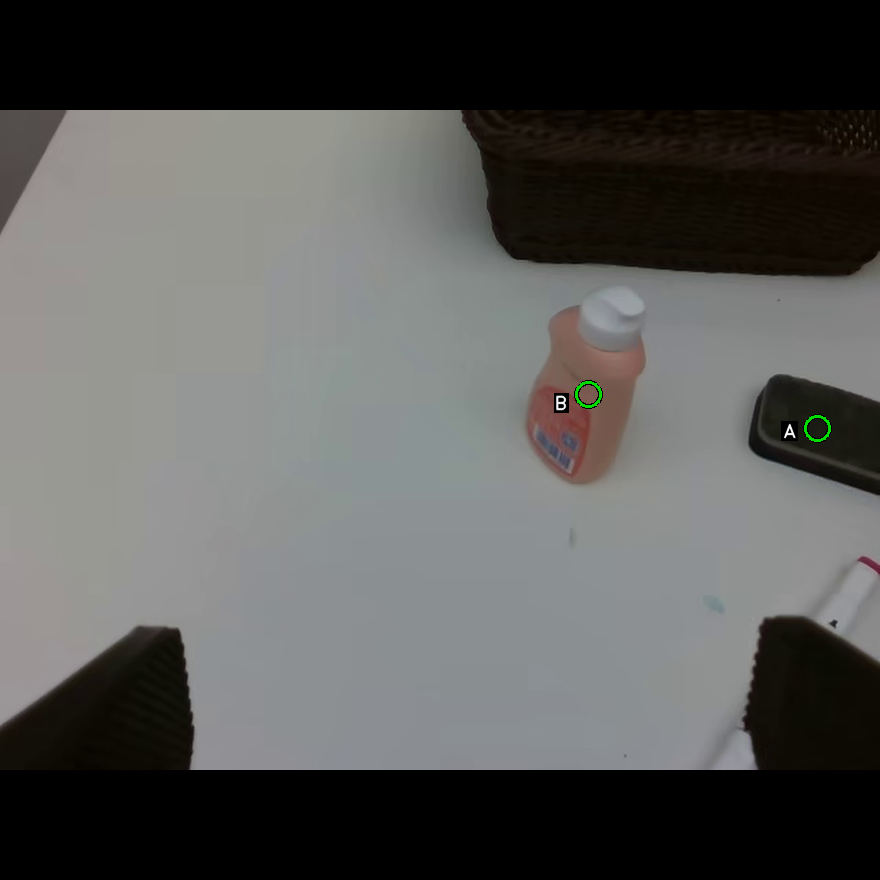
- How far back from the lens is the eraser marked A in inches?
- 17.2 inches.
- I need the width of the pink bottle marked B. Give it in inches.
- 1.8 inches.
